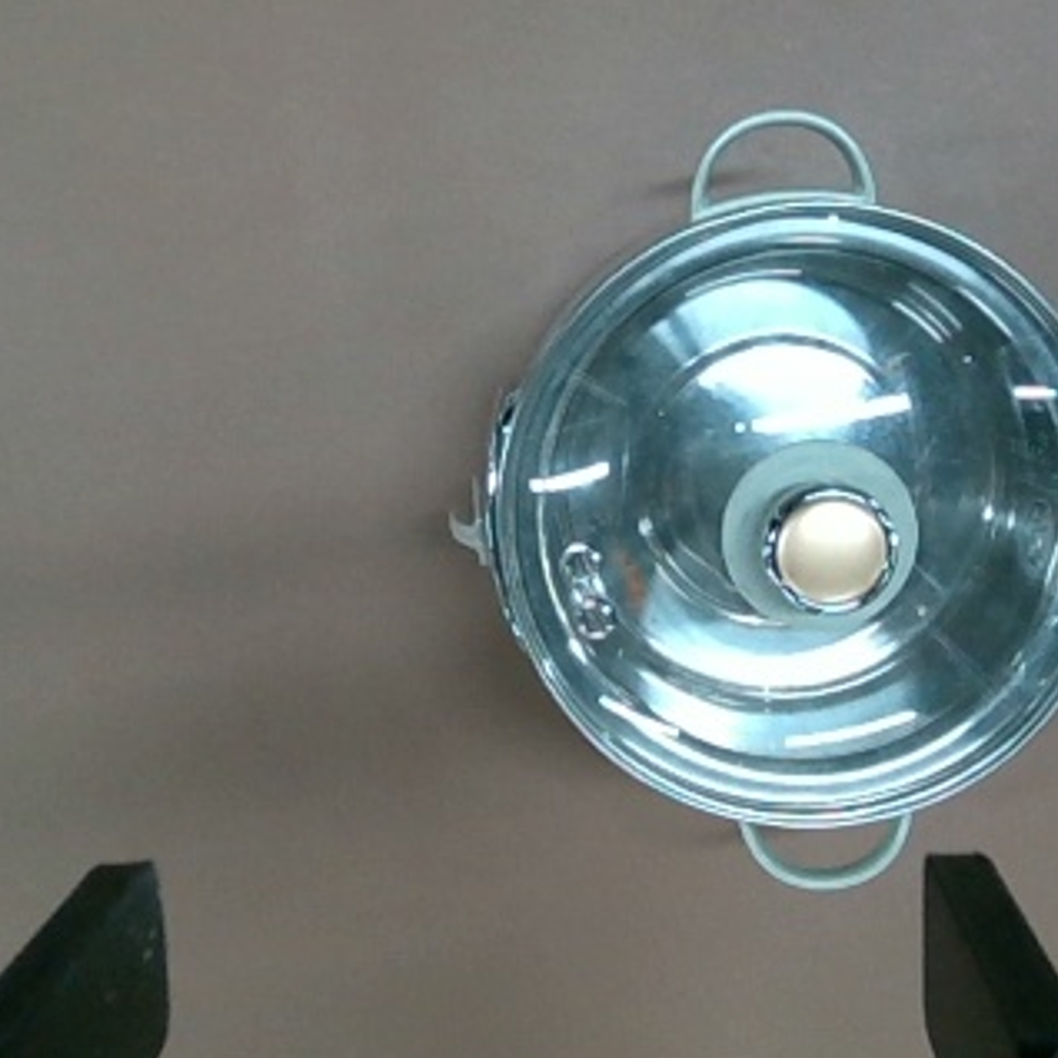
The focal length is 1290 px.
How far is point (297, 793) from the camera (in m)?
0.631
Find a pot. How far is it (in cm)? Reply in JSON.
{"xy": [796, 530], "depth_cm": 44.2}
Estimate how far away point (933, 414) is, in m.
0.572
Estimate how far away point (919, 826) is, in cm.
63.4
